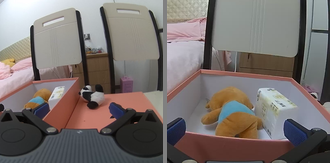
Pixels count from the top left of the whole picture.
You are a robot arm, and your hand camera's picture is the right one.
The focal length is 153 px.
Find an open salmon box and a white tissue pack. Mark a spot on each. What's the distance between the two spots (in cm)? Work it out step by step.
Open salmon box: pixel (231, 145), depth ≈ 15.7 cm
White tissue pack: pixel (273, 109), depth ≈ 32.4 cm
Gap across the image ≈ 8.9 cm
Depth gap = 32.4 − 15.7 = 16.7 cm
Straight-line distance = √(gap across the image² + depth gap²) = √(8.9² + 16.7²) = 18.9 cm
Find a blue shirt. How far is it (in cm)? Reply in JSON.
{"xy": [232, 107], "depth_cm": 33.2}
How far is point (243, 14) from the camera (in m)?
0.455
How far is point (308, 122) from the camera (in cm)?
31.0
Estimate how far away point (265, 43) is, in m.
0.472
